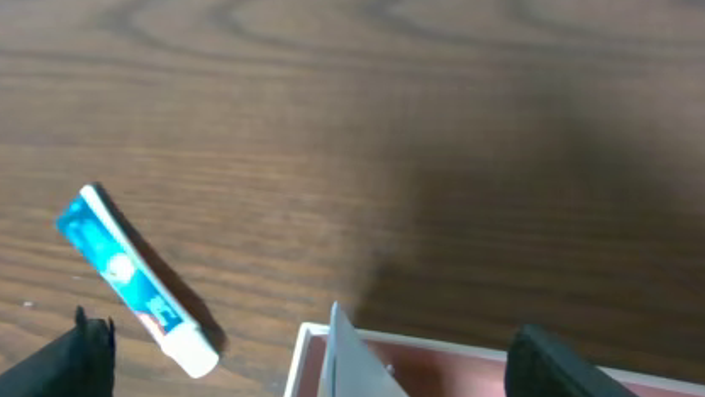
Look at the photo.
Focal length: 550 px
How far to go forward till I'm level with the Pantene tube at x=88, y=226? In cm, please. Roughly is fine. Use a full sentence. The along-axis distance from the fingertips to the Pantene tube at x=88, y=226 works out to 21cm.
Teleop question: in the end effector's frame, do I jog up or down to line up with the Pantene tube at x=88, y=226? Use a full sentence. To aim directly at the Pantene tube at x=88, y=226, the end effector must shift, in its own frame, down.
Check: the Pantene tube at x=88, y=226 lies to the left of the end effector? yes
